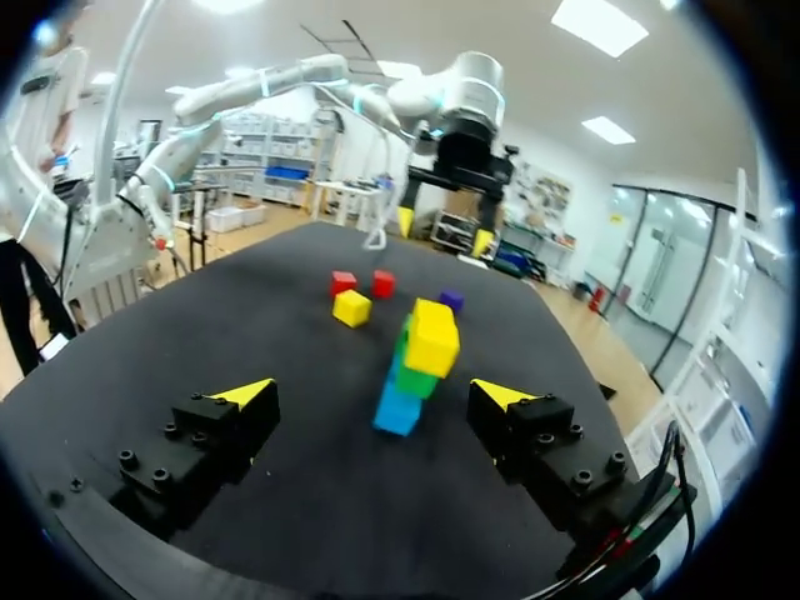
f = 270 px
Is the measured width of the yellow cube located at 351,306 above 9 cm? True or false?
false
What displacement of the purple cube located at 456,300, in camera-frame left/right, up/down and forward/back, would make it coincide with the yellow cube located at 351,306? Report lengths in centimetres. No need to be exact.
15 to the left; 0 down; 9 back
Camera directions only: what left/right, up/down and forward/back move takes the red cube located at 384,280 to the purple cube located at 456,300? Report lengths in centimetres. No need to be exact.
11 to the right; 3 down; 0 back
